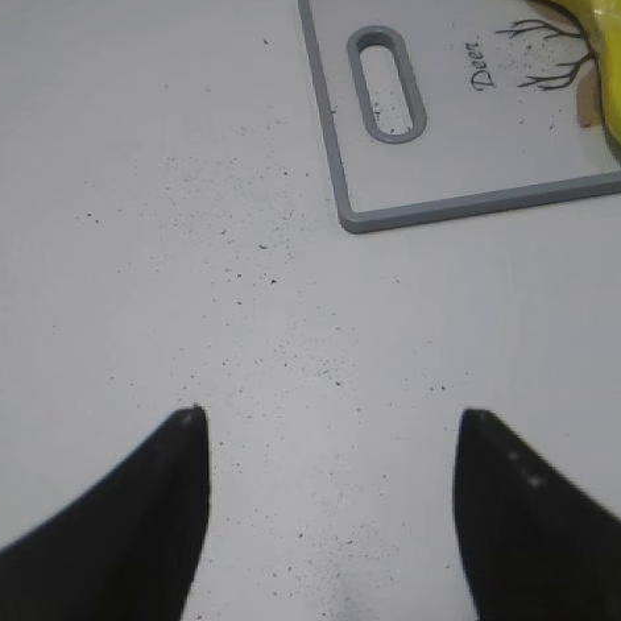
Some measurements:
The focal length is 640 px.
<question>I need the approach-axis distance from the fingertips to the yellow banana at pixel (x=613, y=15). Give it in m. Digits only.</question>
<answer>0.345</answer>
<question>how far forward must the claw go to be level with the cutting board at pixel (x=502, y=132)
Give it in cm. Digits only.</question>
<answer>31.8</answer>
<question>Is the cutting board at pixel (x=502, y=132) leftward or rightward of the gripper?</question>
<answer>right</answer>
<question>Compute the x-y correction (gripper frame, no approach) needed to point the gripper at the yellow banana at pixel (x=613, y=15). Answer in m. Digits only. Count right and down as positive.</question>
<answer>+0.181, -0.087</answer>
